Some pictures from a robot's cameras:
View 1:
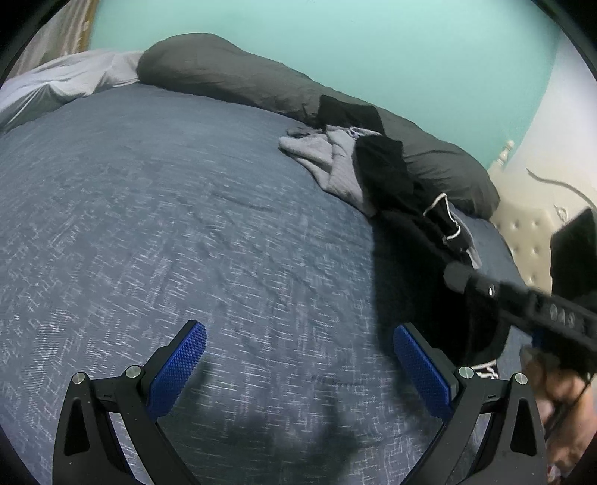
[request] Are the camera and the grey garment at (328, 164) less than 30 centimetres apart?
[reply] No
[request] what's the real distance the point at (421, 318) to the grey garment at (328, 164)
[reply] 33.3 centimetres
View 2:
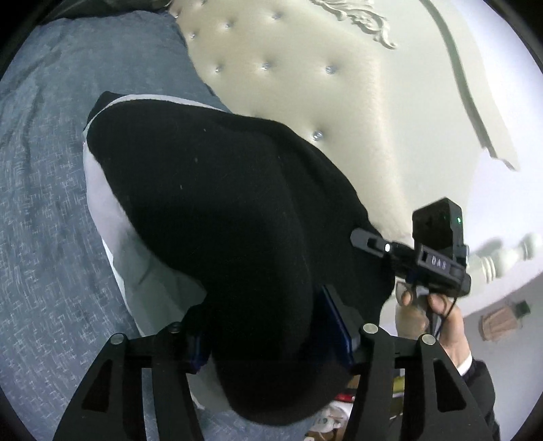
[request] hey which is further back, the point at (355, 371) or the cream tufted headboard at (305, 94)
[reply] The cream tufted headboard at (305, 94)
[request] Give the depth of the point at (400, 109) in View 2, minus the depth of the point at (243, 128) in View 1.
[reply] -22.9 centimetres
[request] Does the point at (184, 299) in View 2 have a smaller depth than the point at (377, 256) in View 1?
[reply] Yes
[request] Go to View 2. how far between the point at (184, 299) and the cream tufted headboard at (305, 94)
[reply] 38.9 centimetres
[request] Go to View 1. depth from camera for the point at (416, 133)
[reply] 81.5 centimetres
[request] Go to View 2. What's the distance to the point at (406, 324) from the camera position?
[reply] 20.5 centimetres
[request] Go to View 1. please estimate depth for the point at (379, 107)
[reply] 90.7 centimetres
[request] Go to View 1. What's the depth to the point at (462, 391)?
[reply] 5.5 centimetres
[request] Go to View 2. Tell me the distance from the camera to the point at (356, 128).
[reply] 31.8 centimetres
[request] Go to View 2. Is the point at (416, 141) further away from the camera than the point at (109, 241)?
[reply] Yes
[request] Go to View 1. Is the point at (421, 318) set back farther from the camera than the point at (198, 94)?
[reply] No
